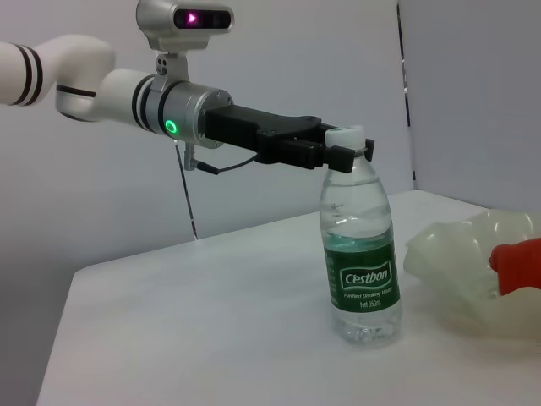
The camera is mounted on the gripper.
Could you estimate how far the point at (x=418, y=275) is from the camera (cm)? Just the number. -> 47.5
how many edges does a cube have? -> 12 edges
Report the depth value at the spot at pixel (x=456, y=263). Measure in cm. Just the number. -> 52.5
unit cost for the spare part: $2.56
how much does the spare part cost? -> $2.56
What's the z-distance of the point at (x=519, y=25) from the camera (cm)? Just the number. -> 62.3
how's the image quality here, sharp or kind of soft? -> it's a bit soft and grainy, but the main things are still easy to make out.
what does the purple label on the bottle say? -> the label is actually green, not purple, and it says c'estbon.
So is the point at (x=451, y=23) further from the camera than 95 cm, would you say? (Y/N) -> N
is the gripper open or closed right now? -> closed around the bottle's neck
